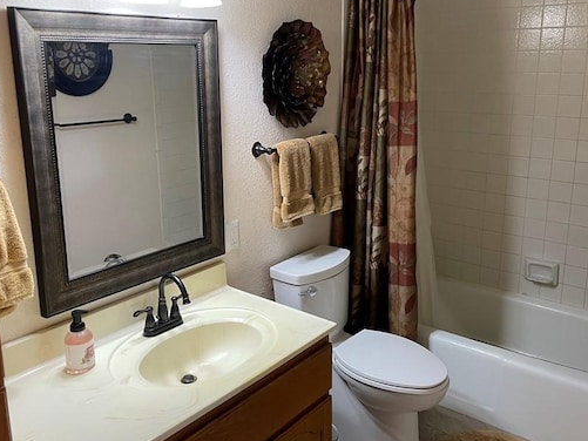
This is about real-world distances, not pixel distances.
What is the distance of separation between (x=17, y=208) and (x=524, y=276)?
2.62 m

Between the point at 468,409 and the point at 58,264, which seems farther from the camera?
the point at 468,409

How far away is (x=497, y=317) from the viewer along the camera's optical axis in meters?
3.28

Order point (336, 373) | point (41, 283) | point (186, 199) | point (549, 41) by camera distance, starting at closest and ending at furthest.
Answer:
point (41, 283), point (186, 199), point (336, 373), point (549, 41)

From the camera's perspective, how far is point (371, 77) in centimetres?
260

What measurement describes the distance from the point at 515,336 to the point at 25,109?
2.74 m

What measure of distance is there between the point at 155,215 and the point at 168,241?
0.11 meters

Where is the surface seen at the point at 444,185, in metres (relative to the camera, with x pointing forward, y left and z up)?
(3.41, -0.88, 0.20)

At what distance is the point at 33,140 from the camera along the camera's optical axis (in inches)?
60.5

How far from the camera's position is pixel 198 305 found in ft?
6.77

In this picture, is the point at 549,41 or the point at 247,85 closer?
the point at 247,85

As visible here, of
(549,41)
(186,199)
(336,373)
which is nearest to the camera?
(186,199)

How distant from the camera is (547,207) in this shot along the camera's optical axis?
10.0 ft

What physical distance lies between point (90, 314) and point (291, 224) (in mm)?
910

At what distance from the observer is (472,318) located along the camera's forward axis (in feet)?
11.1

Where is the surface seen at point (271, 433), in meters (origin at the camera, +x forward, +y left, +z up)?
(1.75, 0.07, -0.63)

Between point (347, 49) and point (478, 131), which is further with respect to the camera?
point (478, 131)

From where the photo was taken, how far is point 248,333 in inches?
76.9

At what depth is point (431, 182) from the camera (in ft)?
11.3

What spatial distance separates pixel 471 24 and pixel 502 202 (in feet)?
3.22

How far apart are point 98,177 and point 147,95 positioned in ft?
1.02

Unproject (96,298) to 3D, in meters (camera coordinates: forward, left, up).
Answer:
(1.78, 0.60, -0.24)

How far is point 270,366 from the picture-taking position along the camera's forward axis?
168 cm
